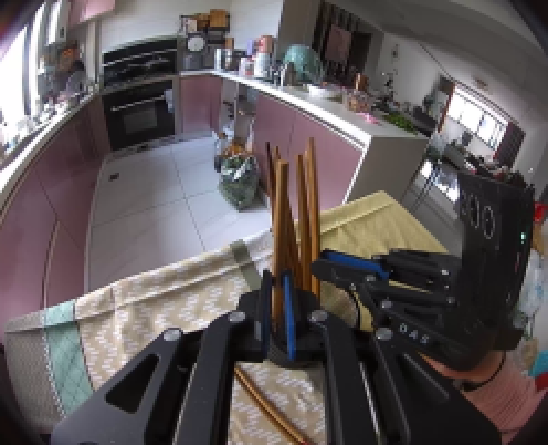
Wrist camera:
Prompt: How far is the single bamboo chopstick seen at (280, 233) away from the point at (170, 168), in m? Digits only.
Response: 1.918

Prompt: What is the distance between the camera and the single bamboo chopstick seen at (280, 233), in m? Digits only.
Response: 0.128

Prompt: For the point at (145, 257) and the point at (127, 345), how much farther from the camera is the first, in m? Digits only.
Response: 0.883

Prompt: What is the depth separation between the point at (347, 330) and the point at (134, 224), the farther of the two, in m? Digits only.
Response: 1.146

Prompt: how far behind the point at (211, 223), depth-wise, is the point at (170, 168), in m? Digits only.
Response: 0.377

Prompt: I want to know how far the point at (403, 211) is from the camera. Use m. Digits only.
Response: 0.463

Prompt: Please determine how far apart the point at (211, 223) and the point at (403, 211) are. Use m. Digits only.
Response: 1.143

